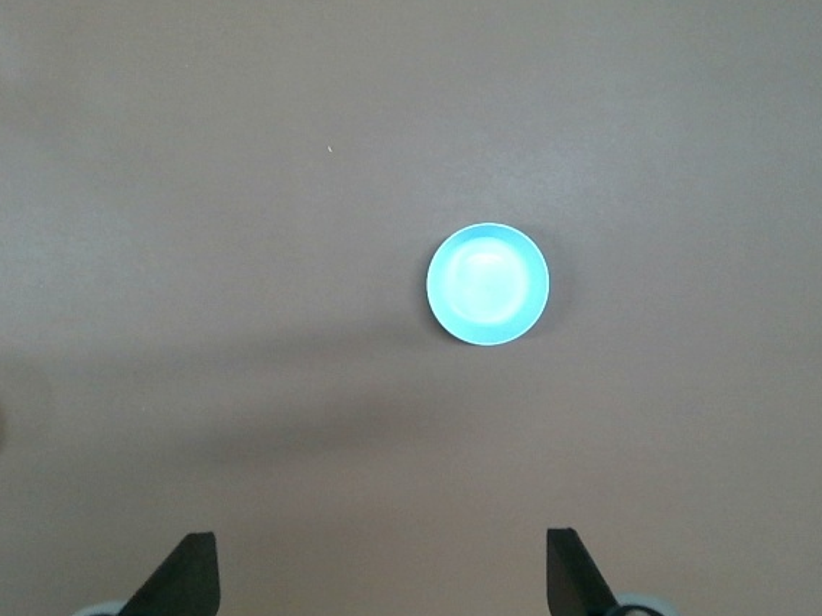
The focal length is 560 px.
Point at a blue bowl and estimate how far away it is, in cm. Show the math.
Position in the image: (487, 287)
Edges: (425, 284), (549, 284)
Size in pixels = 549 - 425 = 124 px
Actual size ≈ 12.4 cm
Depth = focal length · actual size / size in pixels = 560 · 12.4 / 124 = 56.0 cm
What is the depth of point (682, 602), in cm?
63.4
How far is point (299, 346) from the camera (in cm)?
61.0
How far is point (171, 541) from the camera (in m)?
0.654
